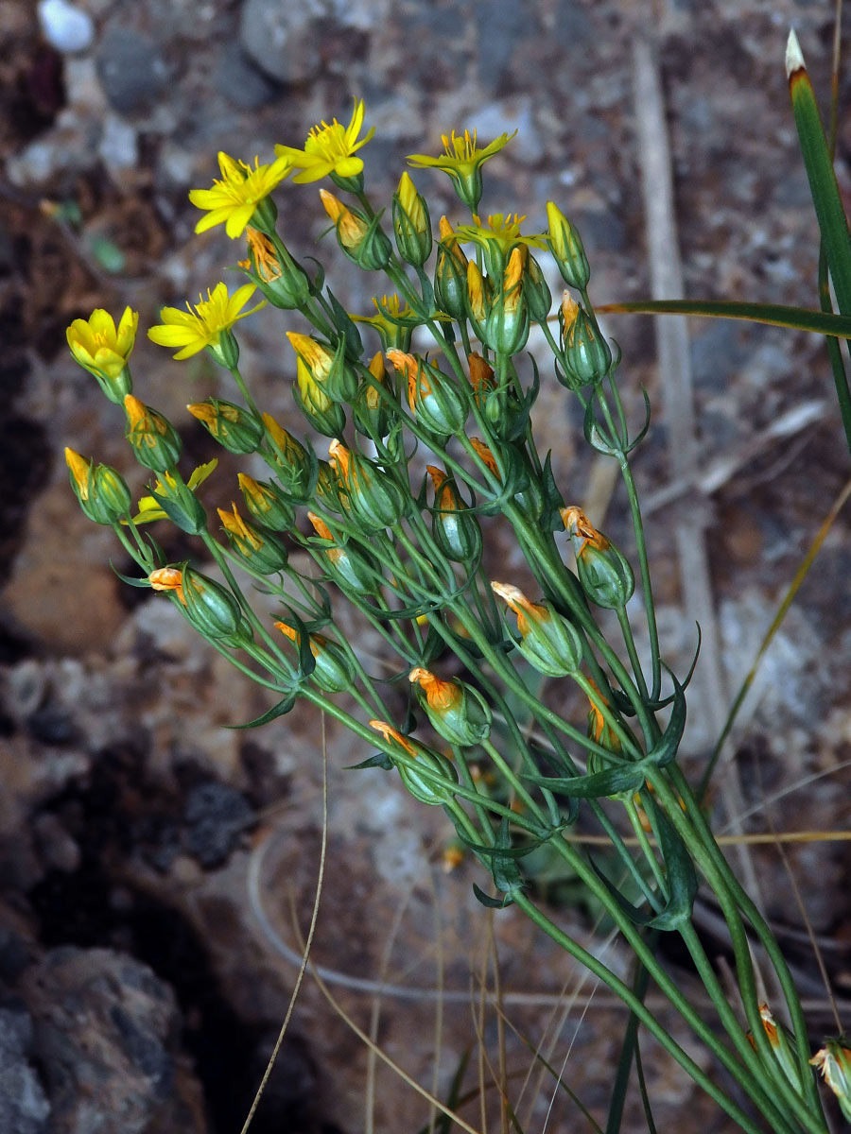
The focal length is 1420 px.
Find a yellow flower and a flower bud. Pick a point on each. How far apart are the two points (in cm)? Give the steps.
Yellow flower: at (202, 319), depth ≈ 15.7 cm
Flower bud: at (509, 310), depth ≈ 14.6 cm
Gap in the image plane ≈ 3.3 cm
Depth gap = 15.7 - 14.6 = 1.1 cm
Straight-line distance = √(gap in the image plane² + depth gap²) = √(3.3² + 1.1²) = 3.5 cm
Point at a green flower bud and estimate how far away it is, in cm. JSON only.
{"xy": [449, 274], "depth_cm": 15.1}
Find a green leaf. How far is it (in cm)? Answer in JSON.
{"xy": [270, 713], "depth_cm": 15.5}
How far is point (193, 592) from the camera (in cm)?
14.9
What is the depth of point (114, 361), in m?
0.16
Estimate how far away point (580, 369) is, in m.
0.15
